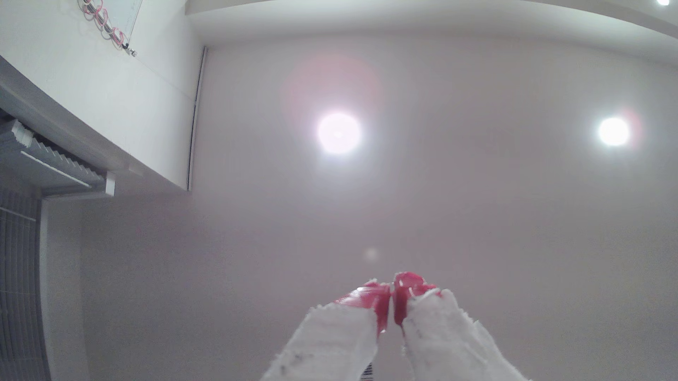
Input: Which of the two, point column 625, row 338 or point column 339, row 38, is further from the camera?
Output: point column 339, row 38
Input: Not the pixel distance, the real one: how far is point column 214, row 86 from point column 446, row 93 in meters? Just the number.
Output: 1.02
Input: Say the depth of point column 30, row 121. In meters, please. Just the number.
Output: 0.88
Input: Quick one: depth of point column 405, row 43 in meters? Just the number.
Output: 1.79
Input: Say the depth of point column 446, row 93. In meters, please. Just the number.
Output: 1.73
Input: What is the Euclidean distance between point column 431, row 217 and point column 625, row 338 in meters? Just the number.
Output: 1.06
